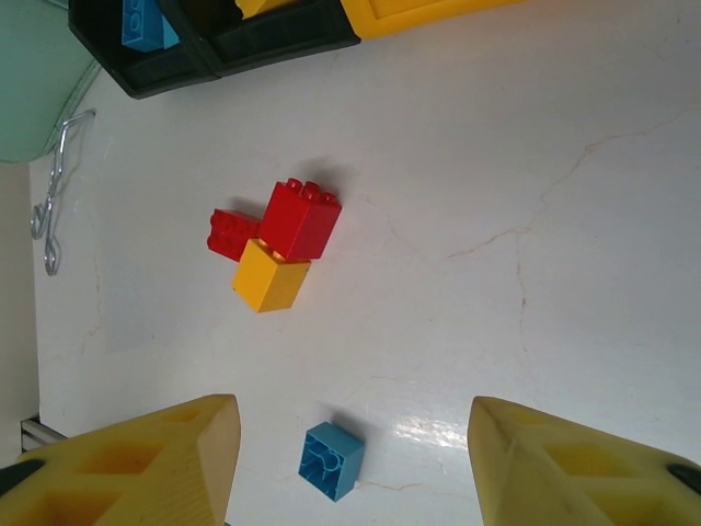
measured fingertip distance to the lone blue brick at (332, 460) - 7.8 inches
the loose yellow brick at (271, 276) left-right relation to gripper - left
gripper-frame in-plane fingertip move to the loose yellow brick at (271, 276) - left: 2.0 inches and down: 2.2 inches
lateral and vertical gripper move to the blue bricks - left: 6.5 inches and up: 3.5 inches
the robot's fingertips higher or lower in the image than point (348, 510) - higher
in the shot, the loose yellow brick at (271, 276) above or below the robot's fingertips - above
